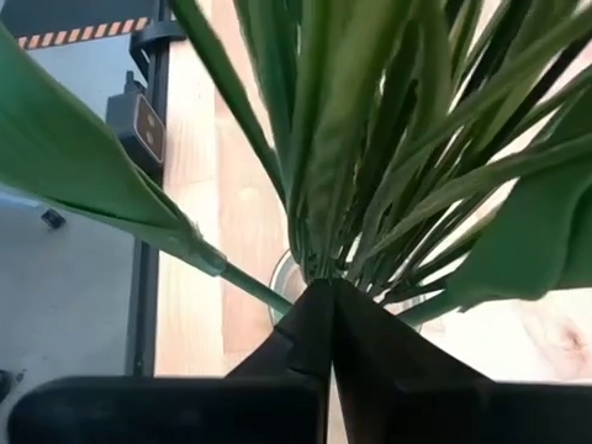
Prompt: Hey, which is nearer the camera, point (461,412) or point (67,21)?
(A) point (461,412) (B) point (67,21)
Response: (A) point (461,412)

Prompt: Tell me the distance between the camera and point (33,260).
(A) 786 mm (B) 1308 mm
Response: (B) 1308 mm

Prompt: How far is point (521,341) from me, looking through this camera?
(A) 242 mm (B) 602 mm (C) 951 mm (D) 381 mm
Response: (A) 242 mm

Prompt: Given point (82,80) and point (48,344), return the one farther from the camera.
(A) point (48,344) (B) point (82,80)
Response: (B) point (82,80)

Prompt: Point (521,341) to point (67,21), how far?
(A) 542 mm (B) 2187 mm (C) 1089 mm (D) 4394 mm
Response: (B) 2187 mm

Prompt: Measure how far point (82,80) and point (33,260) are from each other.
(A) 755 mm (B) 443 mm
Response: (A) 755 mm

Prompt: Depth of point (294,281) from the viewer?
(A) 273 mm (B) 413 mm (C) 625 mm
Response: (A) 273 mm

